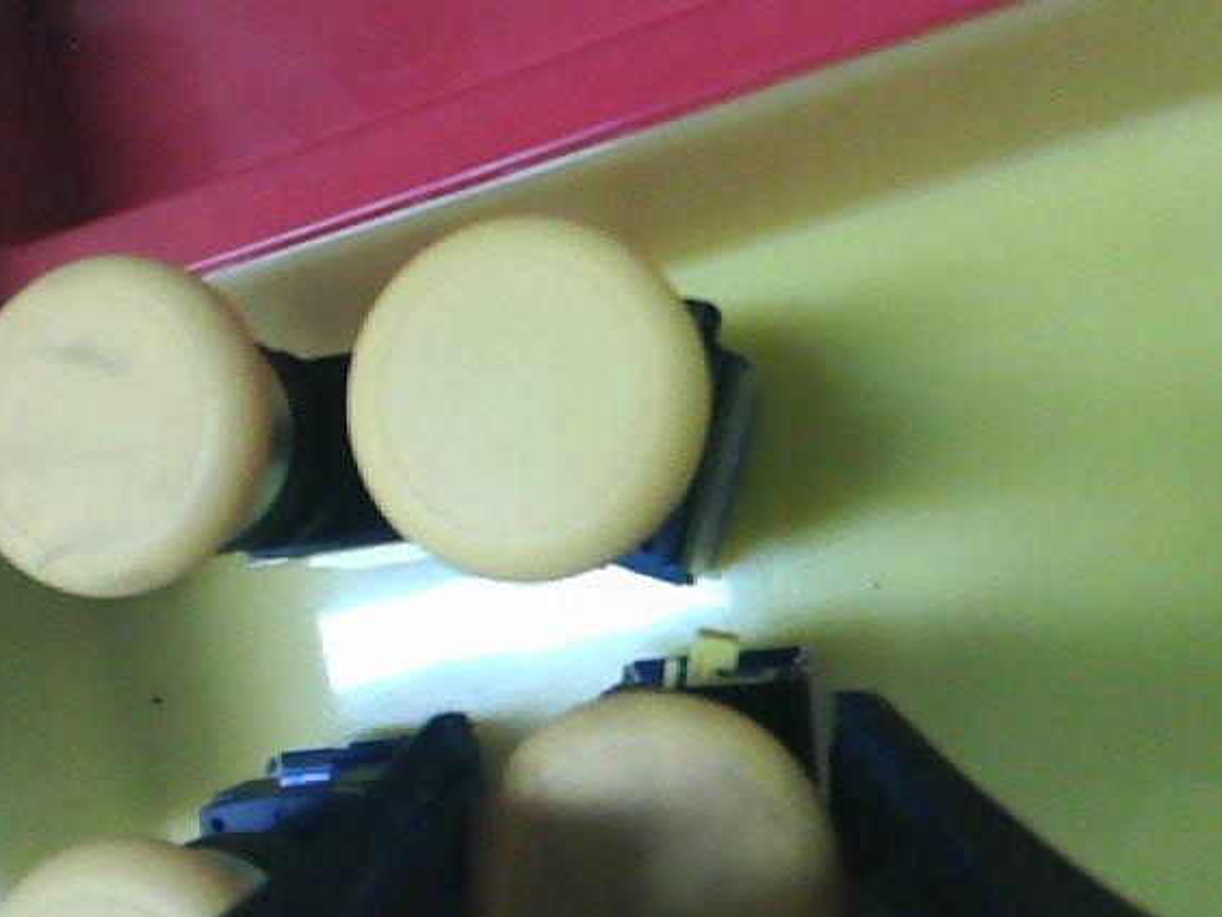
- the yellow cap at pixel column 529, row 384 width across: 0.039 m
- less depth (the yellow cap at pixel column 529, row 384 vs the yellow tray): the yellow cap
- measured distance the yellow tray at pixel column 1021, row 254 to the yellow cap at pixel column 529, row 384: 0.102 m
